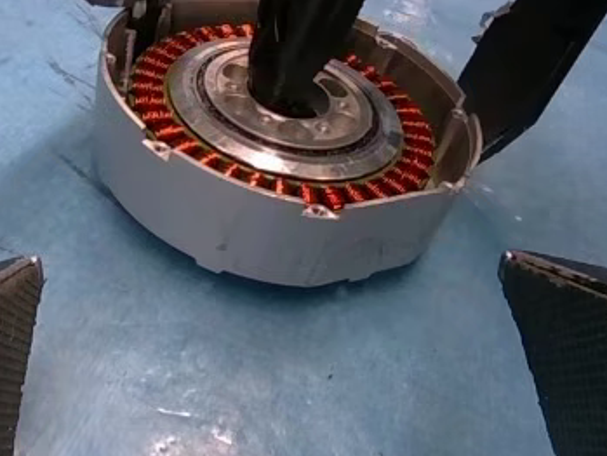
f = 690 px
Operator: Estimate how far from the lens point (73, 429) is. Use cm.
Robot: 11.8
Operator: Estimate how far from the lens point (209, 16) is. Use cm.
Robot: 19.2
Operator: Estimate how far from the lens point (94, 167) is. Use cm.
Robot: 17.0
